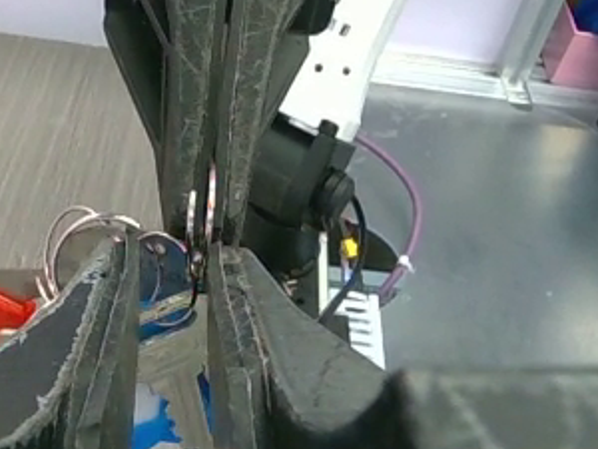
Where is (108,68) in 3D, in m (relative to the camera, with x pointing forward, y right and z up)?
(0.774, -0.194, 0.158)

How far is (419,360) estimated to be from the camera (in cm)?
60.1

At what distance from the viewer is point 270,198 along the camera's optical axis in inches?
20.71

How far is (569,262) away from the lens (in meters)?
0.700

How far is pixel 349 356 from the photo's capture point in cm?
9.1

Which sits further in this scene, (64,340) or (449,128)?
(449,128)

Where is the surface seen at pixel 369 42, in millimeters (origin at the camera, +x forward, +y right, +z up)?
(512, 45, 118)

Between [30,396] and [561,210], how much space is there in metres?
0.718

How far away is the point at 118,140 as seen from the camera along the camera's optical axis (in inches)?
27.72

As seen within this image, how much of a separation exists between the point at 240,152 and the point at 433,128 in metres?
0.666

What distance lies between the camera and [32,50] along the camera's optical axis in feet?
2.539

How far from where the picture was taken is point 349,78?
51.6 cm

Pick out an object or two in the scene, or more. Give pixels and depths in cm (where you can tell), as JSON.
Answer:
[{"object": "silvery rings", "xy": [74, 238]}, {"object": "blue key", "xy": [166, 284], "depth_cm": 15.0}]

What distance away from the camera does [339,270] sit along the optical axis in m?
0.645

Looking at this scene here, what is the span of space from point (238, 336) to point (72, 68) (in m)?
0.723

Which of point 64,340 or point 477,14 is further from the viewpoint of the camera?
point 477,14

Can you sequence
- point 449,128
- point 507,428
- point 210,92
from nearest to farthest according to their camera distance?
point 507,428, point 210,92, point 449,128

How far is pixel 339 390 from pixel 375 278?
0.571 m
